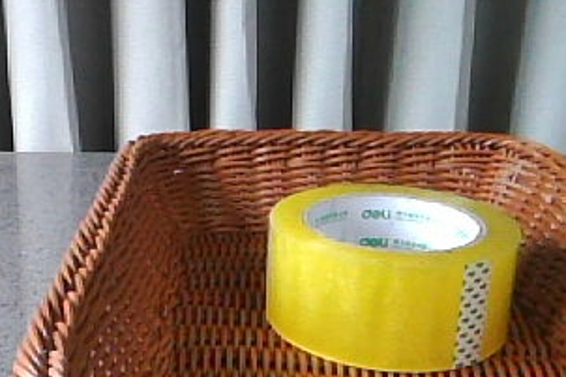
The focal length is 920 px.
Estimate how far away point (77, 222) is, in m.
0.604
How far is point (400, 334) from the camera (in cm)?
37.9
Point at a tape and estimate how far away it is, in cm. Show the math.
Pixel: (390, 278)
Opposite edges: (268, 262), (510, 292)
Size in pixels = √((510 - 268)² + (292 - 262)²) = 244 px
Real size ≈ 10.4 cm
Distance = focal length × real size / size in pixels = 920 × 10.4 / 244 = 39.2 cm
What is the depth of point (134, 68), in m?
0.762
